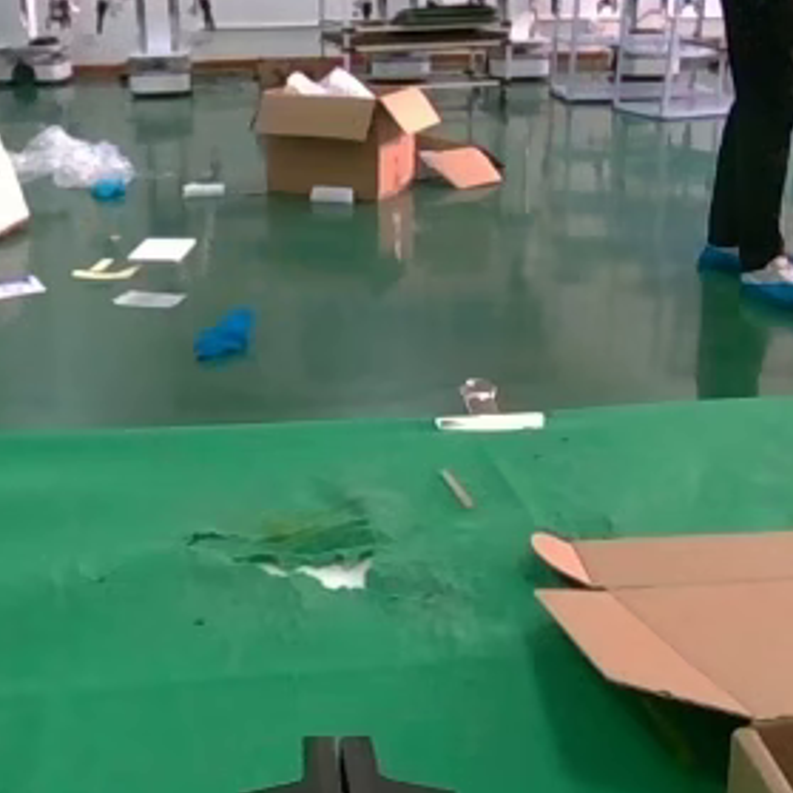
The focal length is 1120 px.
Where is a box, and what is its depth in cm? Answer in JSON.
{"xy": [322, 143], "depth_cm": 393.5}
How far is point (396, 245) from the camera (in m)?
3.574
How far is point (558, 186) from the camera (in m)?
4.109
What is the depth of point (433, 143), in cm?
448.0
